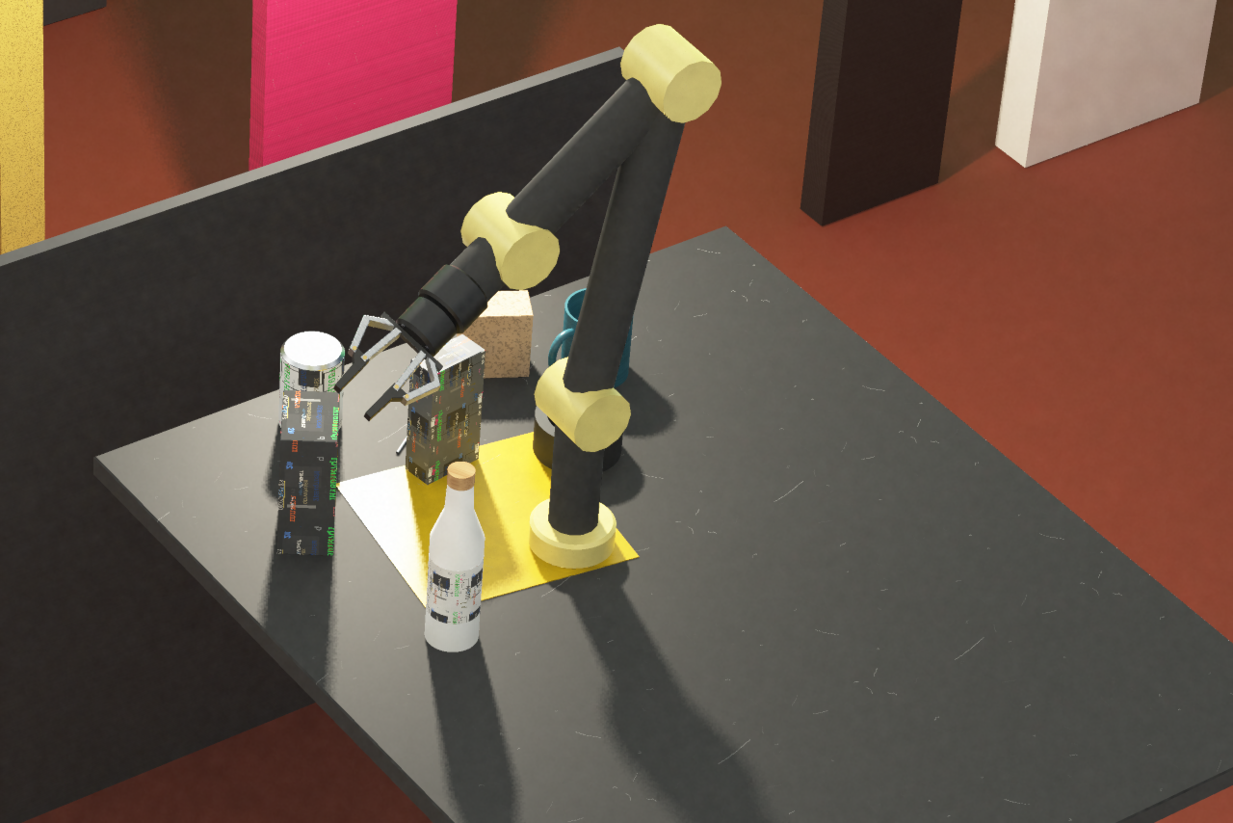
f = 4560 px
measured depth of the box at pixel column 505, row 334 = 18 feet
the bottle at pixel column 455, row 567 depth from viewpoint = 16 feet
range to the point at column 288, row 184 = 18 feet
camera-to-point at column 107, row 94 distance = 24 feet
foreground pick, the point at column 390, row 260 vs the point at column 973, row 342 = the point at column 390, row 260
